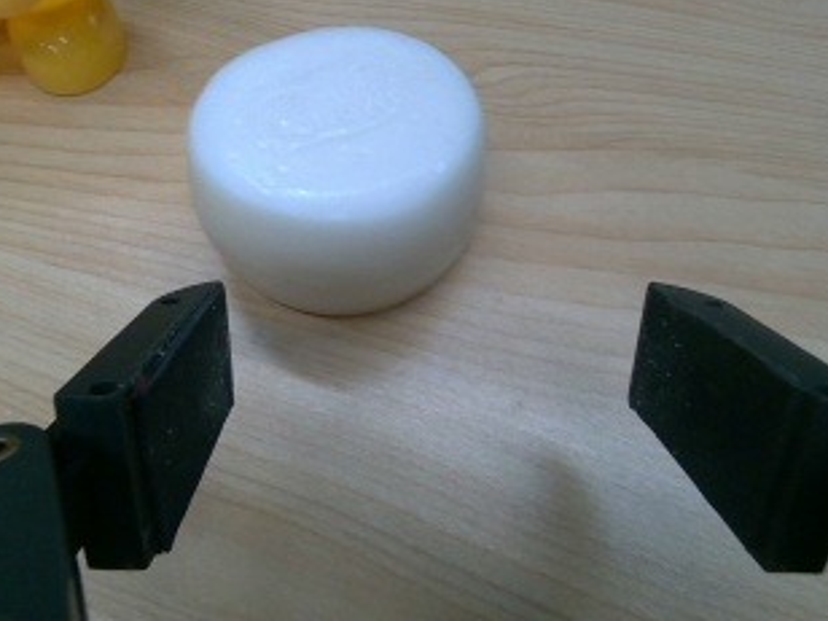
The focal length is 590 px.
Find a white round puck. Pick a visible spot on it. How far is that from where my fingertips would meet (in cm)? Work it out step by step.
Where the fingertips would meet: pixel (429, 332), depth: about 11.2 cm
White round puck: pixel (340, 184), depth: about 11.2 cm
Forward = object depth - fingertip depth = 11.2 - 11.2 = 0.0 cm
Right of the fingertips: about -1.7 cm
Down from the fingertips: about -2.8 cm
Total distance = sqrt(forward^2 + right^2 + down^2) = sqrt(0.0^2 + (-1.7)^2 + (-2.8)^2) = 3.3 cm
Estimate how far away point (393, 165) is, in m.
0.11
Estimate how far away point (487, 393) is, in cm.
12.7
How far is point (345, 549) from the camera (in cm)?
11.1
